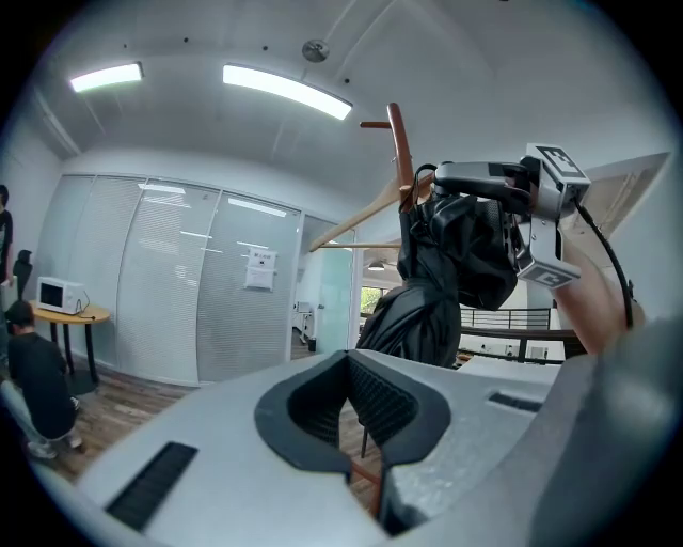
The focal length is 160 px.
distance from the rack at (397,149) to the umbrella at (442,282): 0.30 m.
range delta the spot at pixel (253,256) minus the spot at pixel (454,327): 1.63 m.
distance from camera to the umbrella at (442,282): 0.14 m.
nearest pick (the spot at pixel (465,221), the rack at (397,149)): The spot at pixel (465,221).
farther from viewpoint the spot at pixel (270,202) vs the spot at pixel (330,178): The spot at pixel (330,178).
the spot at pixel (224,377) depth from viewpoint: 1.46 m.
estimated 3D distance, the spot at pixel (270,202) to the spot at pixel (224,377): 2.26 m.
